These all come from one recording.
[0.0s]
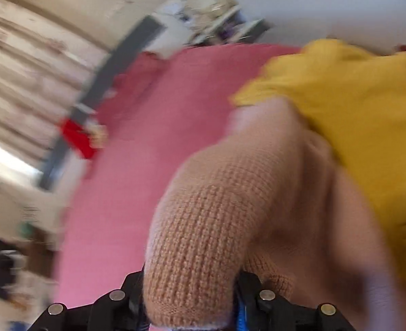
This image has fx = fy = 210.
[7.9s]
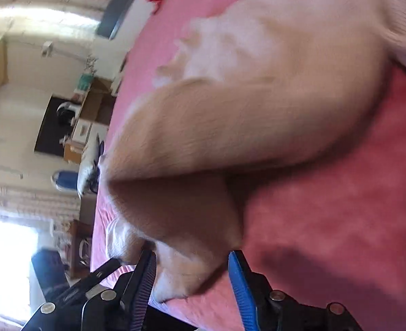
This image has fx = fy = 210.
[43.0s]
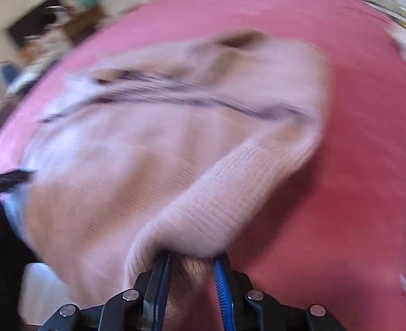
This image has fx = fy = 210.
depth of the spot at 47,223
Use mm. 158 mm.
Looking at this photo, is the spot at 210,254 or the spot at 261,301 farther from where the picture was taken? The spot at 210,254.
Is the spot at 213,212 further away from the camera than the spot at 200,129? No.
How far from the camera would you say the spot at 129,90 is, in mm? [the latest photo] 237 mm.
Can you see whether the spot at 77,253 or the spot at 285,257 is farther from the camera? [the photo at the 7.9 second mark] The spot at 77,253.
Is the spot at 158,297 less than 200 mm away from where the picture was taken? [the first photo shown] Yes.
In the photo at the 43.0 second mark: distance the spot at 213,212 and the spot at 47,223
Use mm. 171 mm.
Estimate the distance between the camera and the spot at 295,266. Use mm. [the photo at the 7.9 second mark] 118 mm.
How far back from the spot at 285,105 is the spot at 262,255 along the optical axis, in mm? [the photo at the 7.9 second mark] 36 mm.
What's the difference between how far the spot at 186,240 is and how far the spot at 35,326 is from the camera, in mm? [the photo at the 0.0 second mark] 43 mm.
